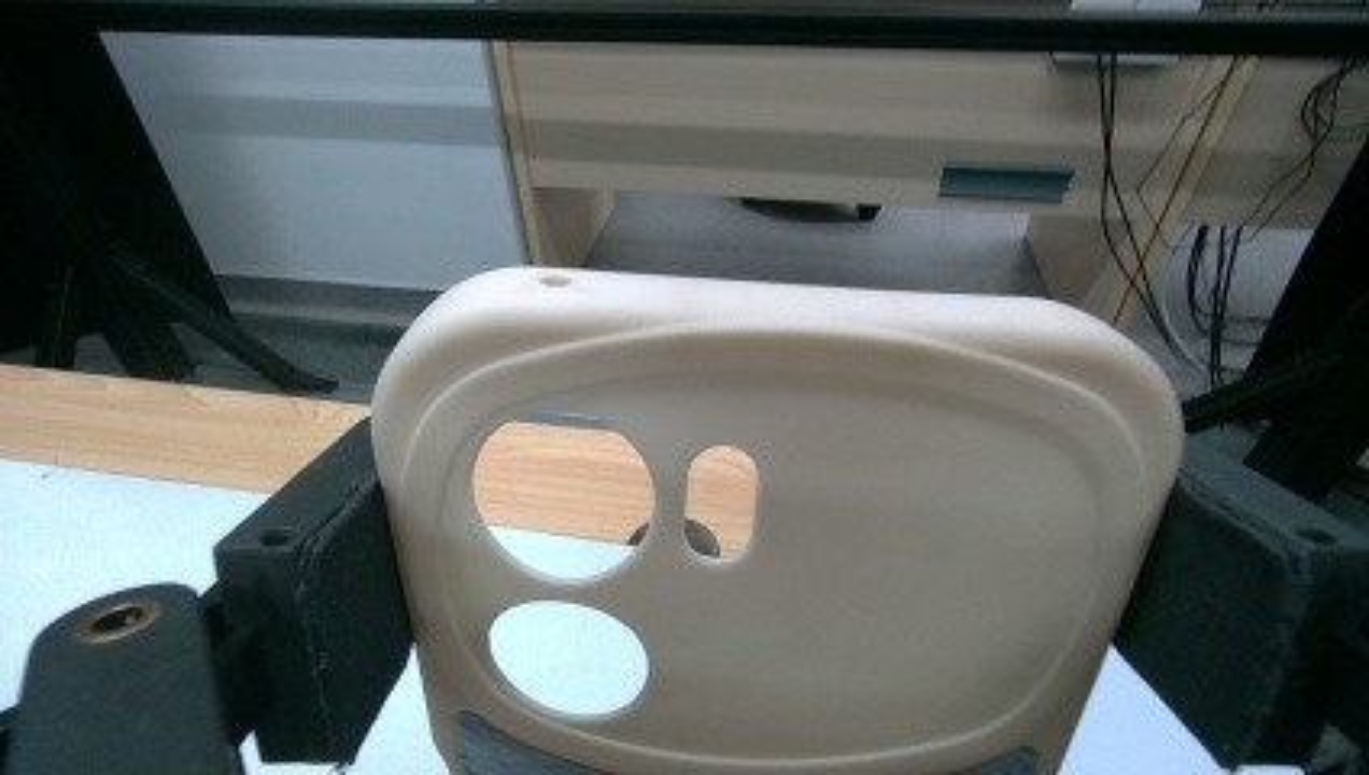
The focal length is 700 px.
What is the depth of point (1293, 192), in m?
1.131
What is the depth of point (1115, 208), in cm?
120.5
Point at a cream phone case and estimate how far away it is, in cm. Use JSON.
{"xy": [902, 534], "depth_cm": 7.1}
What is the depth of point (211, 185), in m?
1.488
